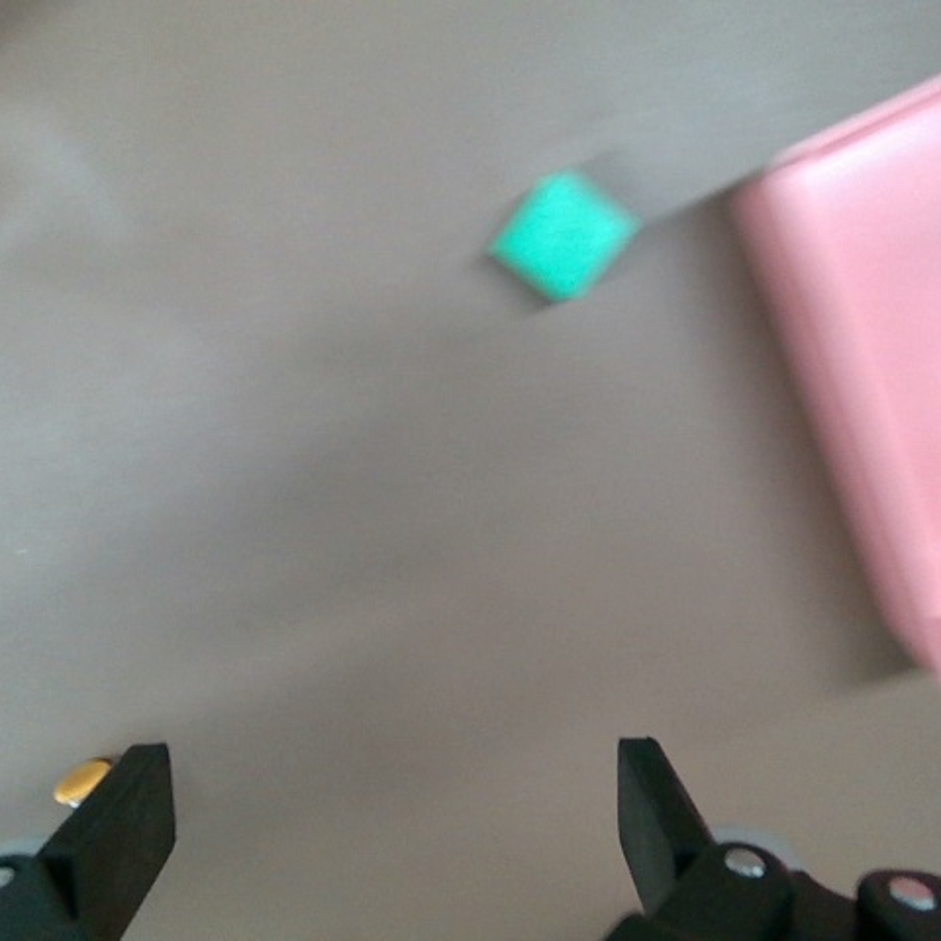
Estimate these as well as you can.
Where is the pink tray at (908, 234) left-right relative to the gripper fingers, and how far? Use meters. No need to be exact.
right 0.27m
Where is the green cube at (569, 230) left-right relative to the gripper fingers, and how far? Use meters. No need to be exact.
right 0.08m
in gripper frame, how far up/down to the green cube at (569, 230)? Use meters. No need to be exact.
up 0.16m
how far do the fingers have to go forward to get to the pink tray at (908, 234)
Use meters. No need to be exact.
about 0.27m
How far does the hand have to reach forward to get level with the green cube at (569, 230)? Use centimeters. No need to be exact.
about 24cm
